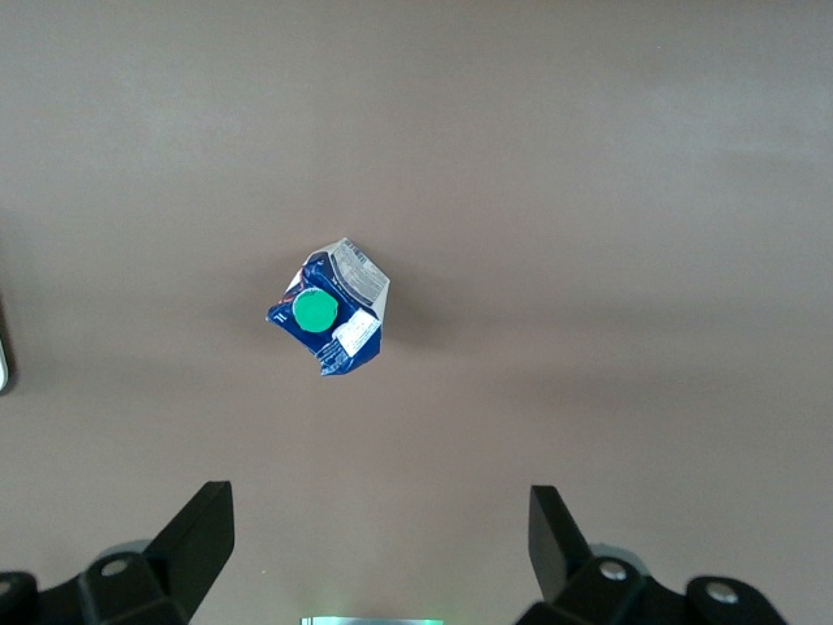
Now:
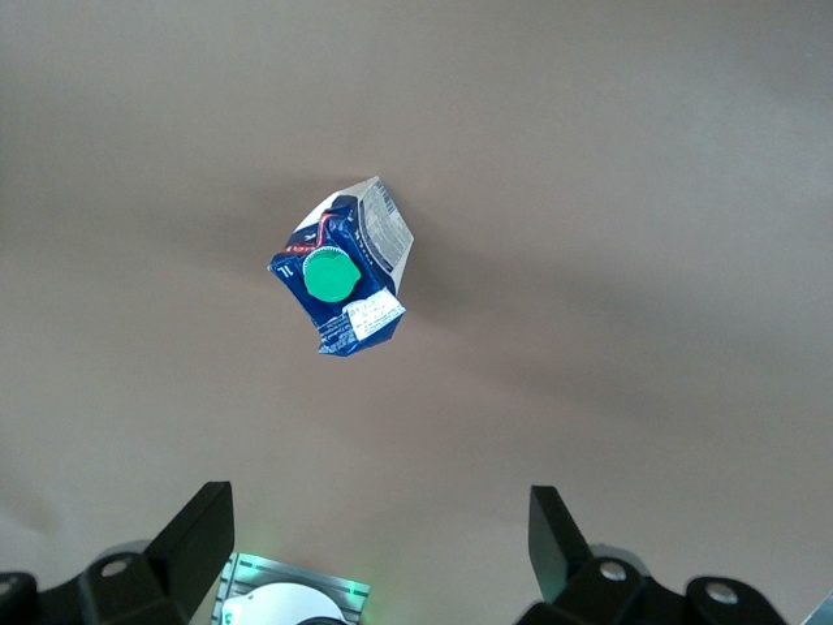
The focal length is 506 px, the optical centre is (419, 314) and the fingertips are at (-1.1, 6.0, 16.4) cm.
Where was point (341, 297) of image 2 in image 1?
[328, 325]
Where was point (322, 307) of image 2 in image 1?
[315, 338]
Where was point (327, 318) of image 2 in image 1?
[321, 345]
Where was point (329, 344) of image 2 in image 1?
[328, 366]
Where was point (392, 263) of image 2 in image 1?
[371, 299]
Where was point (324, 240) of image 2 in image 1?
[304, 285]
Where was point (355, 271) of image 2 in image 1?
[333, 301]
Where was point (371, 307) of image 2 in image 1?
[353, 327]
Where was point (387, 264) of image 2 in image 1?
[366, 300]
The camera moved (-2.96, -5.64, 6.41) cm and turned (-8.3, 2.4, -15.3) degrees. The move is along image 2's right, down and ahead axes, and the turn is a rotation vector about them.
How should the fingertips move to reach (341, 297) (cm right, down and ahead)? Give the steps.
Same point in image 1: (328, 325)
Lens distortion: small
With the camera's turn undone = (328, 325) rotated by (8.3, -2.4, 15.3) degrees = (315, 224)
Disparity in y = 224 - 297 = -73 px
Pixels from centre = 224 - 314 = -90 px
Depth = (focal length * move down - pixels from centre * move ahead) / disparity = (506 * (-5.64) - (-90) * 6.41) / (-73) = (-2853.84 - (-576.9)) / (-73) = -2276.94 / (-73) = 31.2 cm
Right of the camera = (x - centre x) * depth / focal length = (341 - 419) * 31.2 / 506 = -4.8 cm
Down from the camera = (y - centre y) * depth / focal length = (297 - 314) * 31.2 / 506 = -1.0 cm
From the fingertips = (right, down, depth) - fingertips = (-4.8, -1.0, 31.2) - (-1.1, 6.0, 16.4) = (-3.7, -7.0, 14.8) cm
Is that point where the fingertips would close? no
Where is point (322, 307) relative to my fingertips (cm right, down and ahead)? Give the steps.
Same point in image 1: (315, 338)
Lens distortion: small
With the camera's turn undone = (315, 338) rotated by (8.3, -2.4, 15.3) degrees = (299, 234)
Disparity in y = 234 - 307 = -73 px
Pixels from centre = 234 - 314 = -80 px
Depth = (focal length * move down - pixels from centre * move ahead) / disparity = (506 * (-5.64) - (-80) * 6.41) / (-73) = (-2853.84 - (-512.8)) / (-73) = -2341.04 / (-73) = 32.1 cm
Right of the camera = (x - centre x) * depth / focal length = (322 - 419) * 32.1 / 506 = -6.2 cm
Down from the camera = (y - centre y) * depth / focal length = (307 - 314) * 32.1 / 506 = -0.4 cm
From the fingertips = (right, down, depth) - fingertips = (-6.2, -0.4, 32.1) - (-1.1, 6.0, 16.4) = (-5.1, -6.4, 15.7) cm
Is that point where the fingertips would close? no
